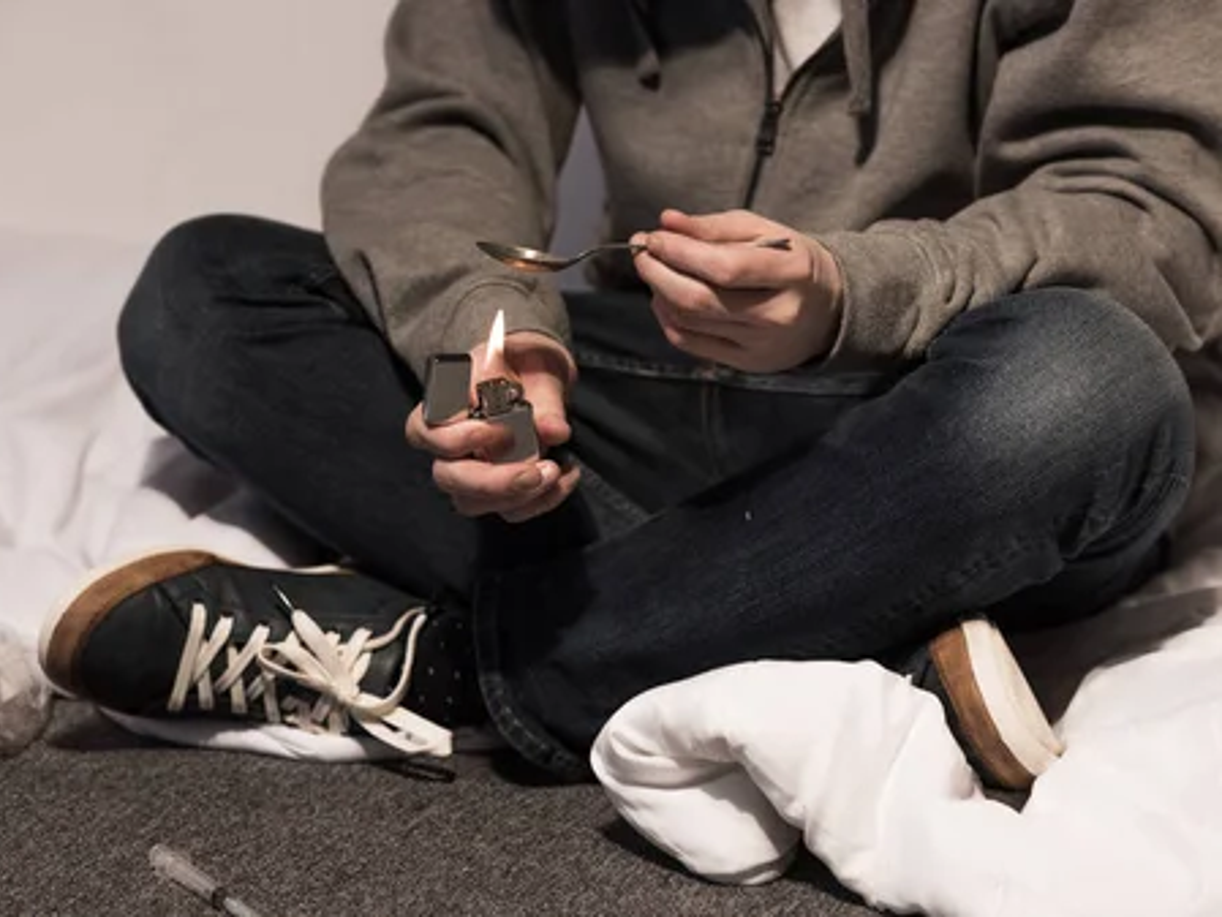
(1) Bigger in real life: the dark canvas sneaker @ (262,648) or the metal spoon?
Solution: The dark canvas sneaker.
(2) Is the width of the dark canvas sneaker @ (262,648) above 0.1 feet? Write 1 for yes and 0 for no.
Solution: 1
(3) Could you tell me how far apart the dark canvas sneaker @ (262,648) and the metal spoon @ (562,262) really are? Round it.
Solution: 1 foot.
